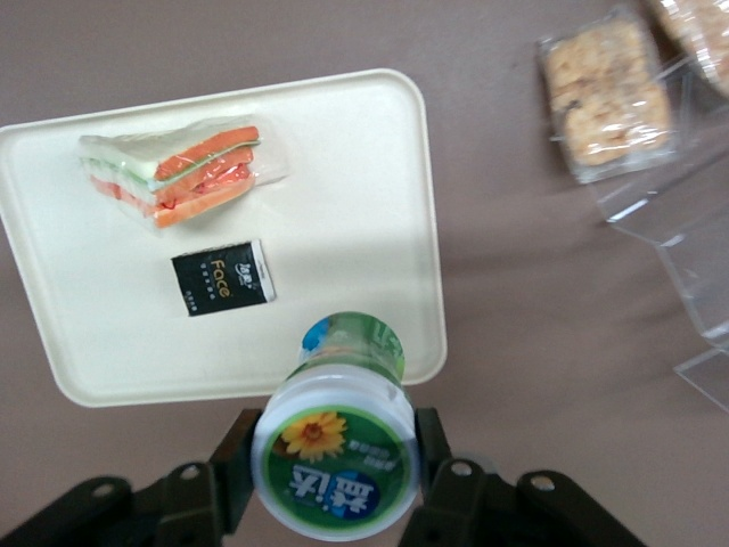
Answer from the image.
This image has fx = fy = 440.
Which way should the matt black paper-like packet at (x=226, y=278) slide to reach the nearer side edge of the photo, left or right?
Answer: Left
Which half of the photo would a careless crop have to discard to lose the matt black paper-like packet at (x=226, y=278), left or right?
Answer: Left
